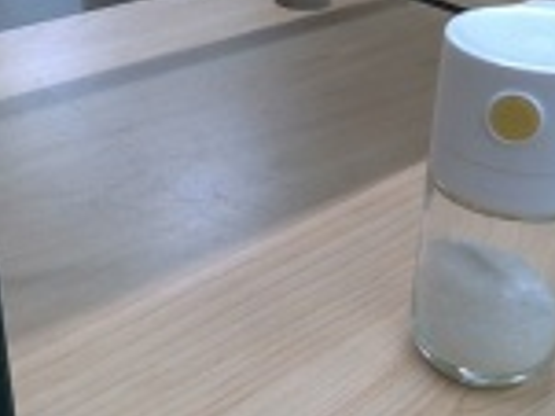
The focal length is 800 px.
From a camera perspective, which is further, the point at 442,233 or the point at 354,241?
the point at 354,241

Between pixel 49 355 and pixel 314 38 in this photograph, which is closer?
pixel 49 355

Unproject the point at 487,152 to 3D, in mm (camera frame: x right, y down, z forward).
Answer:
(75, -20, 286)

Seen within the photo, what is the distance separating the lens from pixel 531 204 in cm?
29.0

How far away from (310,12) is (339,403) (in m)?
0.531

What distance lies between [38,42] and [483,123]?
20.85 inches

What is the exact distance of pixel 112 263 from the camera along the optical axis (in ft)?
1.410

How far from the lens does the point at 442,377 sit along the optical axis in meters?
0.356

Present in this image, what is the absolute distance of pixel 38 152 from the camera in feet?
1.759

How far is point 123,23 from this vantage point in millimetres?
758

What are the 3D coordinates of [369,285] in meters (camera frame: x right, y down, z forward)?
(0.048, 0.041, 0.416)

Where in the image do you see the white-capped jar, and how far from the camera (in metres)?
(516, 193), 0.289 metres

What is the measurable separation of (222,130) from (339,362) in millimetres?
248

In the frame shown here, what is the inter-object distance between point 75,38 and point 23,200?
0.282m

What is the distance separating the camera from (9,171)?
0.516 metres

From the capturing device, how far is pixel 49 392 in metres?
0.346

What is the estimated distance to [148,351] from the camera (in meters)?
0.370

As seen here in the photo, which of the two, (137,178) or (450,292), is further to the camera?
(137,178)
